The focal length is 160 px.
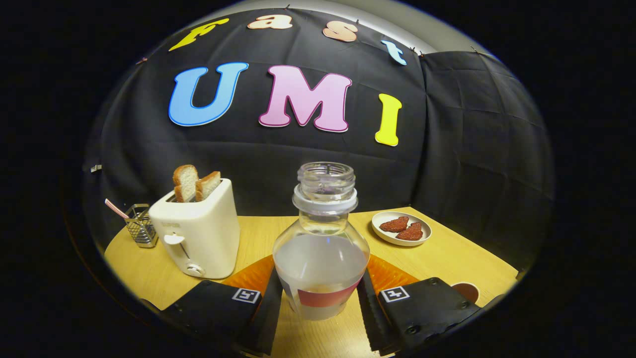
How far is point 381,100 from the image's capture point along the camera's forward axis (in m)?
0.648

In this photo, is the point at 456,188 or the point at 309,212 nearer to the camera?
the point at 309,212

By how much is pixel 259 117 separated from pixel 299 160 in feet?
0.753

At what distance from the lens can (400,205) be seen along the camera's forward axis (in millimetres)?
901

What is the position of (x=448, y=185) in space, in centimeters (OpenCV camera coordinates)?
(77.6, -0.6, 77.4)

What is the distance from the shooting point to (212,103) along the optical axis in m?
0.388

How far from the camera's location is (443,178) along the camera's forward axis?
2.629 ft

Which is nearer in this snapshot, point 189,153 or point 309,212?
point 309,212

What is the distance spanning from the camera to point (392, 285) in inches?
2.99

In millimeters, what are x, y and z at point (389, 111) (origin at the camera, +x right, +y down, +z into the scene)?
(335, -427, 680)

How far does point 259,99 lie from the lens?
45.3cm

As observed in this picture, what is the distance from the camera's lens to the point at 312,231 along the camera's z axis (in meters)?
0.086

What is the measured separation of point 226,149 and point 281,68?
39.9 centimetres

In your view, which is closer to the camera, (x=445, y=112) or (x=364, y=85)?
(x=364, y=85)

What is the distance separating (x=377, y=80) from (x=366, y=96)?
15.8 cm

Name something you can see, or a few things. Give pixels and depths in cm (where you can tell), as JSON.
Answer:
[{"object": "white plate", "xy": [401, 228], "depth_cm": 44.2}, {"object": "pale wooden desk", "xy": [447, 258], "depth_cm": 29.6}, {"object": "brown cup", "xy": [467, 291]}, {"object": "orange round coaster", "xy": [392, 273], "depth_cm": 9.0}, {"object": "small wire basket", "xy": [140, 226]}, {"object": "cream toaster", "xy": [198, 233], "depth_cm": 16.4}]

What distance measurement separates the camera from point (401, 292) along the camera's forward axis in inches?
2.40

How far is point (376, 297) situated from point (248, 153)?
1.792ft
